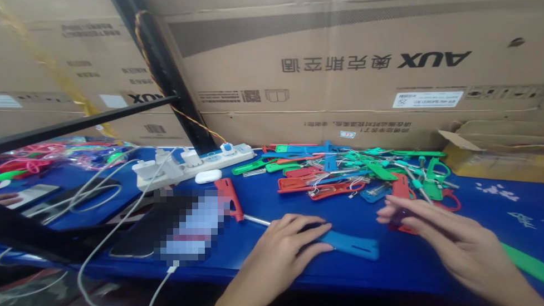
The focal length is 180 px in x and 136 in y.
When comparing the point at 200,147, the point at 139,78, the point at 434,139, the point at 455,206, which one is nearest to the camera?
the point at 455,206

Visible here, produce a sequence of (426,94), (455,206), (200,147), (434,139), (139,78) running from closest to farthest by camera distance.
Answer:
(455,206) → (426,94) → (434,139) → (139,78) → (200,147)

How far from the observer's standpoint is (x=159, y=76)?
18.25 inches

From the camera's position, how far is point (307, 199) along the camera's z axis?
386 mm

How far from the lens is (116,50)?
1.499 ft

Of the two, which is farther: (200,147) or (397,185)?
(200,147)

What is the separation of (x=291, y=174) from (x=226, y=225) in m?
0.19

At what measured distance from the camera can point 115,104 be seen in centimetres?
58.6

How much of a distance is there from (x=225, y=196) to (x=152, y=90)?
0.44 m

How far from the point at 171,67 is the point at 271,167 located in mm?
402

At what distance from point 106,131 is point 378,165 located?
871 mm

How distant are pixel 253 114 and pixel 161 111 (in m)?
0.28

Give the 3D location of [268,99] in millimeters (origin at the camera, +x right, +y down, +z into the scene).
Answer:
(-8, -185, 457)

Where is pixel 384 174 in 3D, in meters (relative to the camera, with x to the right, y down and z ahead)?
(0.248, 0.064, 0.366)

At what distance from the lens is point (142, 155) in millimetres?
688

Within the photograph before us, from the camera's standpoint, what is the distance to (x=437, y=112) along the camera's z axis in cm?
38.4

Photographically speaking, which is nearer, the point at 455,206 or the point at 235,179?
the point at 455,206

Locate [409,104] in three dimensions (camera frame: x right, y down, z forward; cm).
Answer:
(33.4, -15.7, 38.2)

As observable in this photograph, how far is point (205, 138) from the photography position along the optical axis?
0.62 m

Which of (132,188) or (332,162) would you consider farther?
(132,188)

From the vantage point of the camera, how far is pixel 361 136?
48.7 centimetres

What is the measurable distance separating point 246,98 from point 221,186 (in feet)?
0.96

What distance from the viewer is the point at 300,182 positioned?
0.41 meters
